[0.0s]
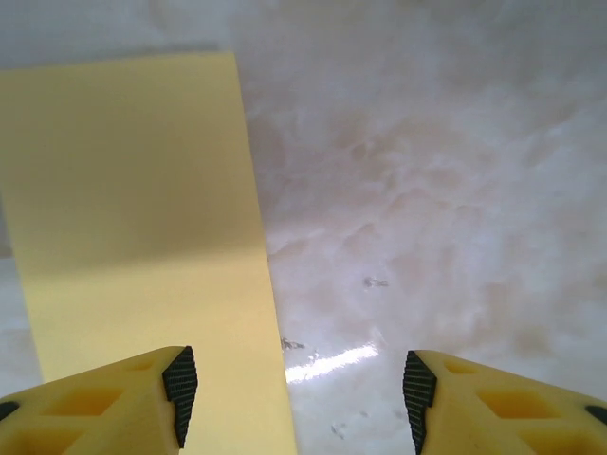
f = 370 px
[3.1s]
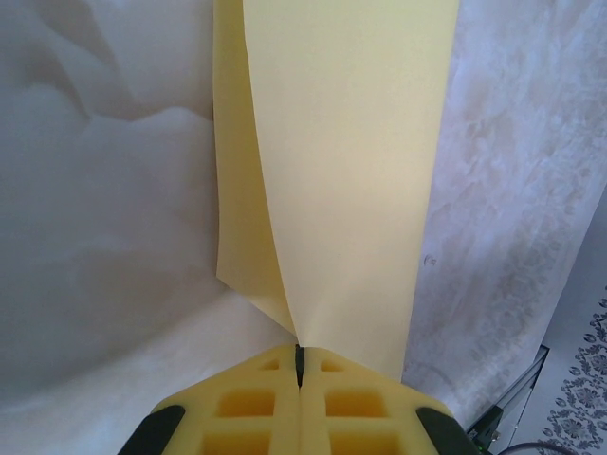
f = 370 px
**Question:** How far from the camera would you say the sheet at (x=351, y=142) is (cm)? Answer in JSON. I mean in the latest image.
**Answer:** {"result_cm": 11.5}

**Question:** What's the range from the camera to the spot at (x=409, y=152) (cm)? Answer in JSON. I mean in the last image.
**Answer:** {"result_cm": 14.0}

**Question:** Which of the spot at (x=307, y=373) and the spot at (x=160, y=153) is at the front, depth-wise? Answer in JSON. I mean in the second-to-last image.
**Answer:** {"result": "spot at (x=160, y=153)"}

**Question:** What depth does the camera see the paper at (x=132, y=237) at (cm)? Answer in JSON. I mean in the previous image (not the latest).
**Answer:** {"result_cm": 15.9}

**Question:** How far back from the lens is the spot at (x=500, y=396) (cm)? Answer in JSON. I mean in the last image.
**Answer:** {"result_cm": 45.9}

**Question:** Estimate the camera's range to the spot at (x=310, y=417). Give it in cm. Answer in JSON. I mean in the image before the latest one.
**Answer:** {"result_cm": 18.8}

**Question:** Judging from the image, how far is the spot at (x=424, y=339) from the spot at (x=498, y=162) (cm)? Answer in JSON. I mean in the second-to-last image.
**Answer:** {"result_cm": 11.0}

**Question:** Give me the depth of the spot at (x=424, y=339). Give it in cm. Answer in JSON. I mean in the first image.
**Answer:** {"result_cm": 20.6}

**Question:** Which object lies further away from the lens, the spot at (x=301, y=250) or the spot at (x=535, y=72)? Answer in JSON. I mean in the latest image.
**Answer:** {"result": "spot at (x=535, y=72)"}

